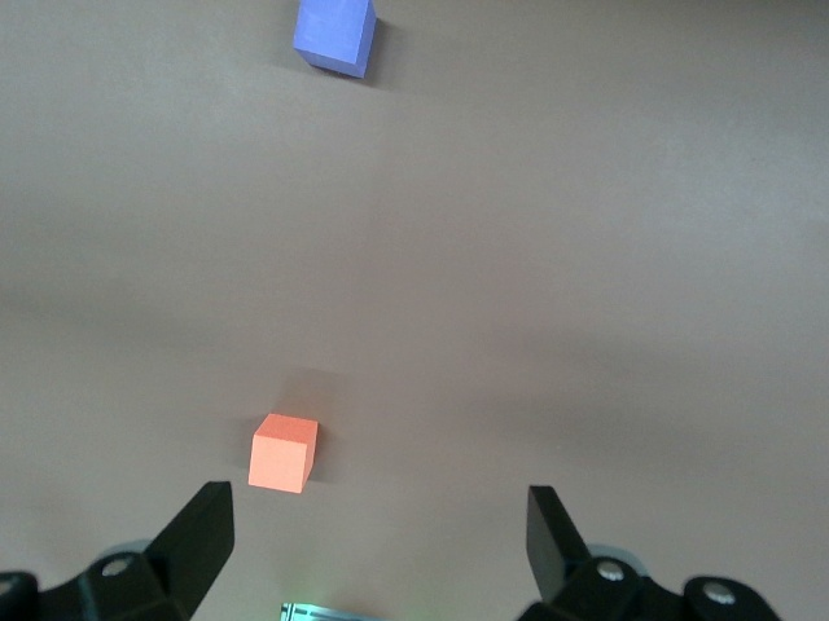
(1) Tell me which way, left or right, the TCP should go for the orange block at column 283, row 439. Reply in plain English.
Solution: I'm going with left.
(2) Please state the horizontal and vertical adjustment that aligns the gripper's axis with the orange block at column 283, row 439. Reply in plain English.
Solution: Move 0.135 m left and 0.126 m down.
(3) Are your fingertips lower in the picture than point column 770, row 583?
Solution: No.
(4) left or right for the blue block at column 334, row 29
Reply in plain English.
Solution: For the blue block at column 334, row 29, it's left.
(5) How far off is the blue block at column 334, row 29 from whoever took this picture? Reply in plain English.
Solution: Depth: 0.448 m.
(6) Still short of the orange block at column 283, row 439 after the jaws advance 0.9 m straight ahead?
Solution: No
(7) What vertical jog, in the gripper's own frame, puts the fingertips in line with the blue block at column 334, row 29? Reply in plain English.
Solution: Around 0.280 m up, I think.
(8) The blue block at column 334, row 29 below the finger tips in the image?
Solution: No.
